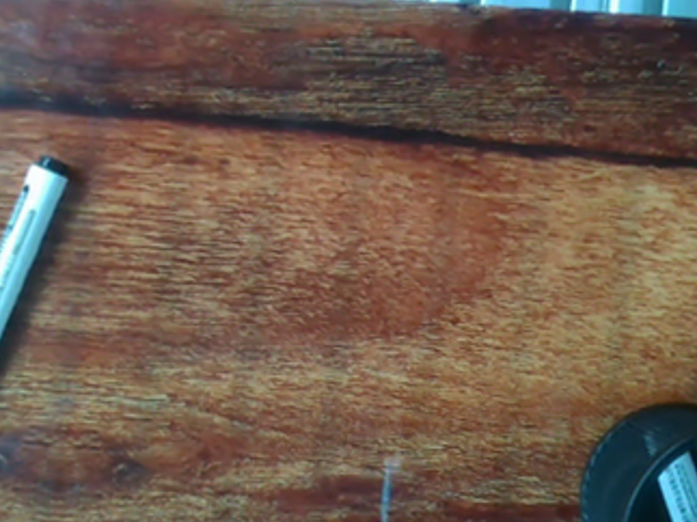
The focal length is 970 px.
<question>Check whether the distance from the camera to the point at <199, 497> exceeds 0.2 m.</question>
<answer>yep</answer>
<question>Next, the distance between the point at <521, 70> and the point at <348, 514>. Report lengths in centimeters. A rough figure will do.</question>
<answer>21</answer>
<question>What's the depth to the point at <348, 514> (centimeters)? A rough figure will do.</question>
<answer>42</answer>
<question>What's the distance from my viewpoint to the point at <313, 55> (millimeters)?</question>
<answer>438</answer>
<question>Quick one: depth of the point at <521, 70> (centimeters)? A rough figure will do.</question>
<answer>43</answer>
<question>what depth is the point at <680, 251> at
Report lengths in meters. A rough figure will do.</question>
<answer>0.42</answer>
